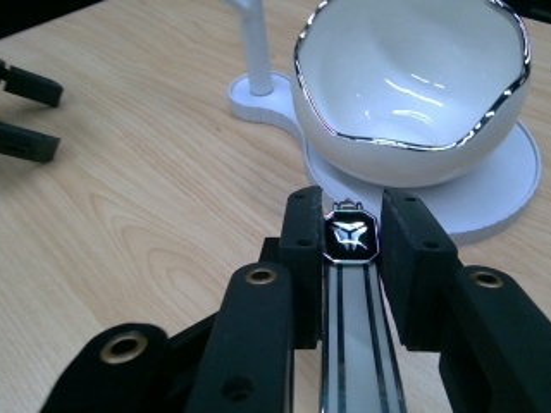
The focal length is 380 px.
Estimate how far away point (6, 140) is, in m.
0.266
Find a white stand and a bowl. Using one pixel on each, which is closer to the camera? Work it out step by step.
White stand: at (477, 202), depth ≈ 23.7 cm
Bowl: at (412, 85), depth ≈ 26.9 cm
Depths: 23.7 < 26.9
Closer: white stand
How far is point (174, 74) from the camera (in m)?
0.373
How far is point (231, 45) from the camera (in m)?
0.408
